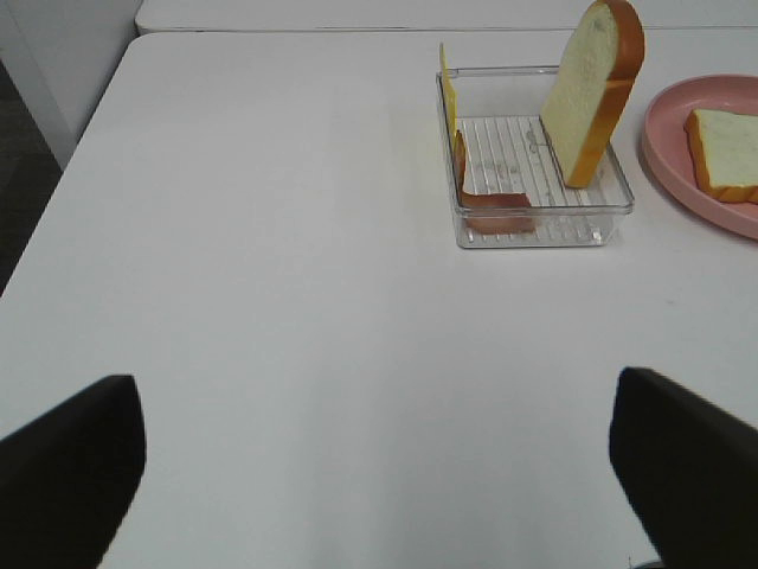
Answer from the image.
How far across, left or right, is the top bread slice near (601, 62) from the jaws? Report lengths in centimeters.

18 cm right, more or less.

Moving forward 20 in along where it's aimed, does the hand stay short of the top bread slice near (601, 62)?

No.

